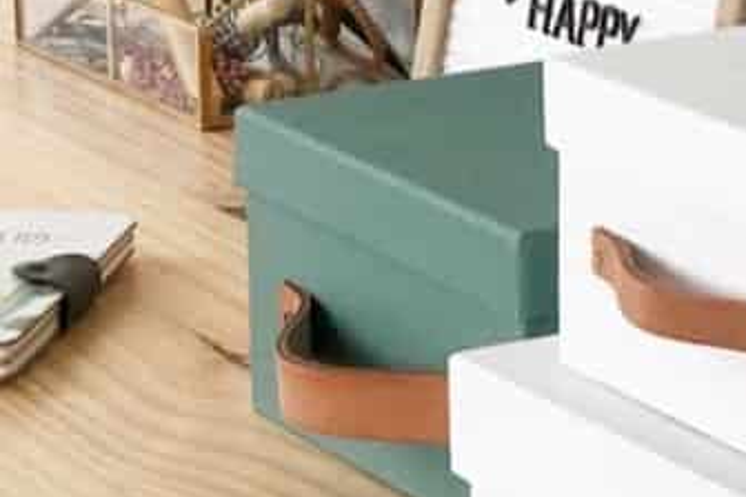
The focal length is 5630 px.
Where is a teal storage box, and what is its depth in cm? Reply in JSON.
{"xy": [396, 258], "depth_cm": 223.9}
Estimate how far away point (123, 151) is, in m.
2.72
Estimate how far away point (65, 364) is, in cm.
239.1
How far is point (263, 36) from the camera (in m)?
2.77
